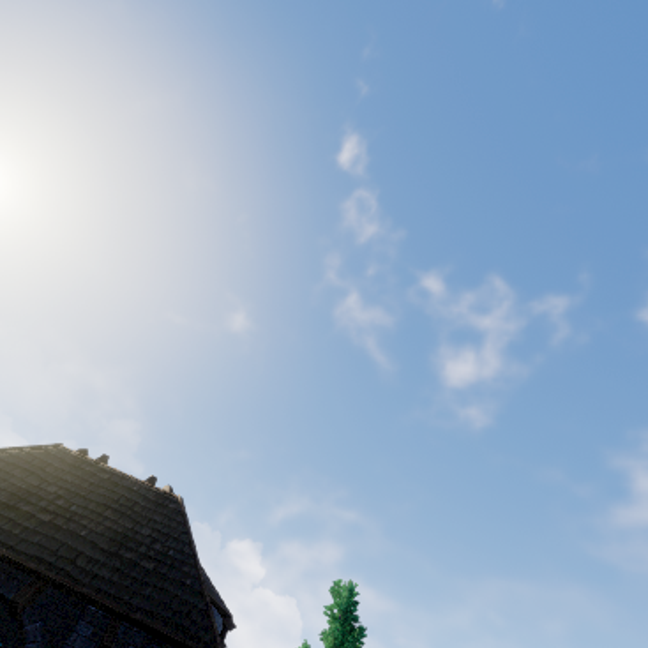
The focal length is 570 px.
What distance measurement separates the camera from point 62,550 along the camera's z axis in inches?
317

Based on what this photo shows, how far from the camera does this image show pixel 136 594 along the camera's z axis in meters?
7.81

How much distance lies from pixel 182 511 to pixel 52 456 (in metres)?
3.01

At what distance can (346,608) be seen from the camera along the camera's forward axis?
39.4ft

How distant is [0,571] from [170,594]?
269 centimetres

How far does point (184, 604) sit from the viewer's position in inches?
315

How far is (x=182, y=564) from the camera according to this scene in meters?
8.97

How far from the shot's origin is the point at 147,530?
950 cm

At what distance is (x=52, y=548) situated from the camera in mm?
7992

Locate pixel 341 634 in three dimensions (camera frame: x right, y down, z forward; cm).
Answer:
(31, 658, 1150)

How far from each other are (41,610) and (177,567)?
7.28 ft

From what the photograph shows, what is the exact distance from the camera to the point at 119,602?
7.47m

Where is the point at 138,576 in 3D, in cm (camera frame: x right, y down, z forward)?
(-294, 400, 819)

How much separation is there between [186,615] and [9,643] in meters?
2.62

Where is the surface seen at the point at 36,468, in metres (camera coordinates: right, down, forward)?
(-5.65, 2.84, 10.02)

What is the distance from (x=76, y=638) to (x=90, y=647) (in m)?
0.25

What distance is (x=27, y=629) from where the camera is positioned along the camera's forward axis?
724 cm

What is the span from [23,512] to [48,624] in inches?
78.6
